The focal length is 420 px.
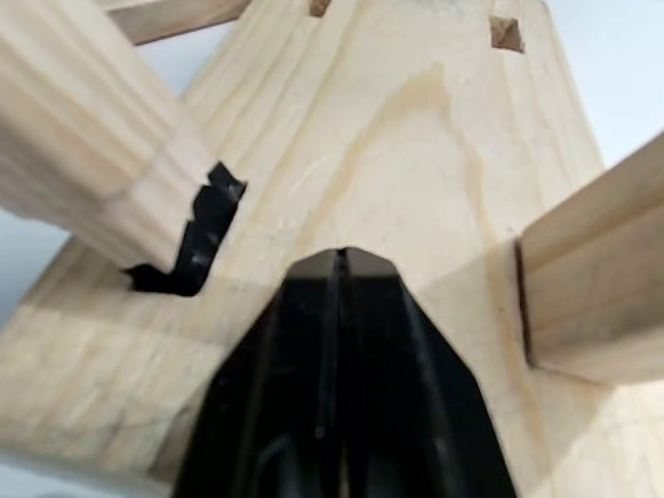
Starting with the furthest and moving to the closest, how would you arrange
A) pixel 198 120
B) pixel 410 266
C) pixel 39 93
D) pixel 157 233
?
pixel 198 120, pixel 410 266, pixel 157 233, pixel 39 93

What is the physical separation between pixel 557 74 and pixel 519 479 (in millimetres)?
141

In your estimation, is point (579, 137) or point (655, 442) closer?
point (655, 442)

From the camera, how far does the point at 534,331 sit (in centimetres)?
9.2

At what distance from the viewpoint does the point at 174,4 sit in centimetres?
17.7

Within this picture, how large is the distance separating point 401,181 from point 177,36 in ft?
0.434

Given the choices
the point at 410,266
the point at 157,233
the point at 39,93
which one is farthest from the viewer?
the point at 410,266

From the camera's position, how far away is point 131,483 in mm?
73

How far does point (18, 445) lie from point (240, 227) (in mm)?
59

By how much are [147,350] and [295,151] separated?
2.60 inches

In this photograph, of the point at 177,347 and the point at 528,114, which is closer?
the point at 177,347

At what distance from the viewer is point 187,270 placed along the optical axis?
0.290ft

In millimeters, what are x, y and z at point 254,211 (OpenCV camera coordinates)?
(-20, -9, 105)

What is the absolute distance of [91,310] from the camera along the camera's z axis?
8.6 cm

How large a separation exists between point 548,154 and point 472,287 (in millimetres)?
58

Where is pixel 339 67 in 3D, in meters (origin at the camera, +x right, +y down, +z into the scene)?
(0.003, -0.063, 0.145)

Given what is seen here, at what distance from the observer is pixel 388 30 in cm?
16.1

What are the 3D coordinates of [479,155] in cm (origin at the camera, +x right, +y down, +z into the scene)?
(4.4, -2.8, 12.5)

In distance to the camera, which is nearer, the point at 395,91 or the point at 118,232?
the point at 118,232

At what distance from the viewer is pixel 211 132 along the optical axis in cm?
12.2

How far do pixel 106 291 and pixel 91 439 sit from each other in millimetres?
29

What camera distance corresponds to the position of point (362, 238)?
10.4 centimetres

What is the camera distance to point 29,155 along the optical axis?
2.38 inches
